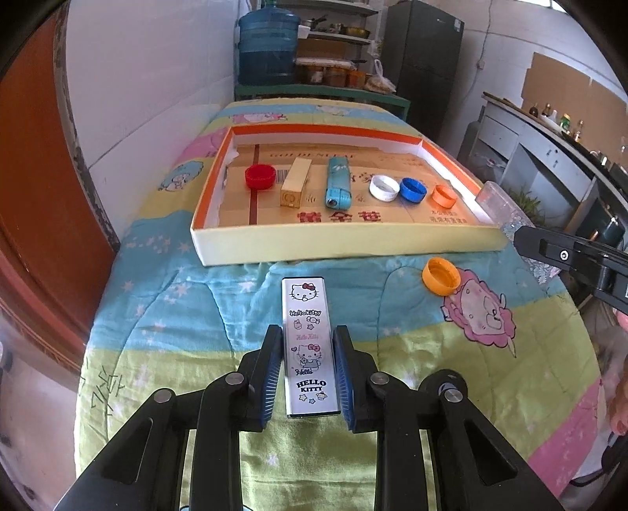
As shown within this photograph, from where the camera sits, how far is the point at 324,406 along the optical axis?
0.099m

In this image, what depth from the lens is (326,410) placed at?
0.098 metres

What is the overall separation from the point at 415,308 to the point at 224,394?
132mm

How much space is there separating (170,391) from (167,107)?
345mm

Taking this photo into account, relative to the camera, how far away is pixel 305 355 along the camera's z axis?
11.2 centimetres

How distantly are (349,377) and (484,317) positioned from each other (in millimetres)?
141

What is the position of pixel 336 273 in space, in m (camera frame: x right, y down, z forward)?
(0.019, 0.003, 0.166)

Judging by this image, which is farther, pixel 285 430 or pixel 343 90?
pixel 343 90

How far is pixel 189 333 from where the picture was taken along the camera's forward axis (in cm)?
12.7

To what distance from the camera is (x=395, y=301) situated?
0.511 ft

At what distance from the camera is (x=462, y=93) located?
1.475 metres

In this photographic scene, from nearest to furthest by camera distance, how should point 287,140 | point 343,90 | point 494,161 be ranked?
point 287,140, point 343,90, point 494,161

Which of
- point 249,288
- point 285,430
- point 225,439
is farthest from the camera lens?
point 249,288

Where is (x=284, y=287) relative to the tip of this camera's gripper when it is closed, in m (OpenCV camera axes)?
(-0.014, -0.025, 0.004)

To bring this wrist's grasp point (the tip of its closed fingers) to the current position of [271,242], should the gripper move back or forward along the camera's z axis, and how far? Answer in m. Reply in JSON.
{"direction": "forward", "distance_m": 0.023}

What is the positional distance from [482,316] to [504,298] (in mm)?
42

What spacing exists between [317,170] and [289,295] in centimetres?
17.2

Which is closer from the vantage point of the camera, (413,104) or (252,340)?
(252,340)

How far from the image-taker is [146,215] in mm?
193

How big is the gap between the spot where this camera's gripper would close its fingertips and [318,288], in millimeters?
25

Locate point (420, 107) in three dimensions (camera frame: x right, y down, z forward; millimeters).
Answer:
(1004, -1458, 1649)

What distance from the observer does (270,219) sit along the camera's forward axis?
0.198 meters

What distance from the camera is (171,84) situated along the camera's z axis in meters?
0.224

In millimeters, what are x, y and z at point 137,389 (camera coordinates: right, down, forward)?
(-97, 67, 99)

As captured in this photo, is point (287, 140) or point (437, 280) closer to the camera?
point (437, 280)

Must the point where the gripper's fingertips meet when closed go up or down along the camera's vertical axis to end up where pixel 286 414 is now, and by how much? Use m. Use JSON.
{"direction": "down", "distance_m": 0.037}

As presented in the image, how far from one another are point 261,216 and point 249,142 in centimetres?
17.3
